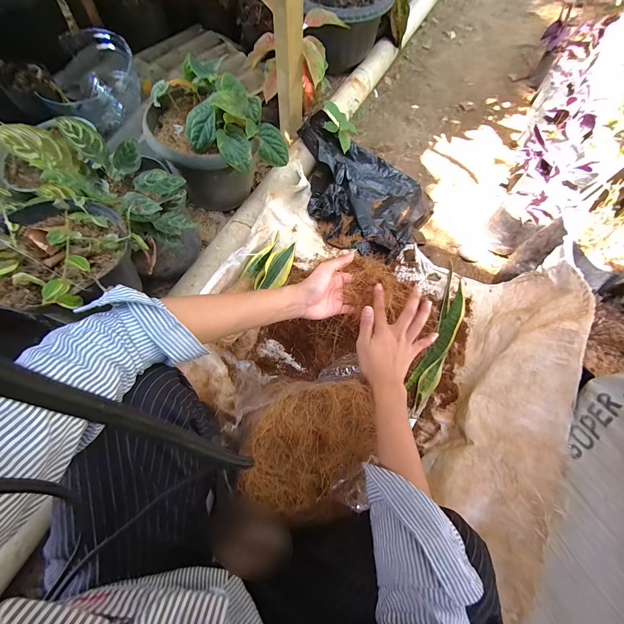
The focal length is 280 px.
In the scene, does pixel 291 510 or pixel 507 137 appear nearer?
pixel 291 510

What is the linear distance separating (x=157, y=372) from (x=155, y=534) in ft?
0.542

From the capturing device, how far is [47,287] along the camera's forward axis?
0.289 m

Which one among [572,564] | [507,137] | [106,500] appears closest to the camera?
[106,500]

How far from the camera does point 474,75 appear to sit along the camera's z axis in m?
1.154

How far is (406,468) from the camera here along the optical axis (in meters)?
0.304

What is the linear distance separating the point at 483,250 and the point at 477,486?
63.9cm

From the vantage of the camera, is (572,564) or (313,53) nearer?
(572,564)

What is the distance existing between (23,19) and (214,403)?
1.106 metres

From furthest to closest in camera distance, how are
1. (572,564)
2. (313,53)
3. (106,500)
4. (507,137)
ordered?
(507,137) → (313,53) → (572,564) → (106,500)

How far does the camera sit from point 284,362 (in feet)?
2.154

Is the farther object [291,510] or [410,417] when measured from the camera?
[410,417]

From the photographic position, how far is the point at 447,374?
0.674 m

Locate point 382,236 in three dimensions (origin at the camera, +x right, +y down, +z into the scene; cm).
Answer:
(19.5, -21.0, 78.8)

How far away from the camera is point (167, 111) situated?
617 mm

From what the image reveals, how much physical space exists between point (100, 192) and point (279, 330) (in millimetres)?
426

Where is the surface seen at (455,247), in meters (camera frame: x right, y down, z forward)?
(0.415, -0.188, 0.824)

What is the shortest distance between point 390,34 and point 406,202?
75.3cm

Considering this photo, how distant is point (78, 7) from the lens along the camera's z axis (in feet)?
2.933

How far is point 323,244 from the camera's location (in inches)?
30.98

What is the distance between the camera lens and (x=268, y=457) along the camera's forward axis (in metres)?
0.467

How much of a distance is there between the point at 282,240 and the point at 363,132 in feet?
1.818

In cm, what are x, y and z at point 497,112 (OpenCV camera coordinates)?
(72.2, -77.7, 110.8)
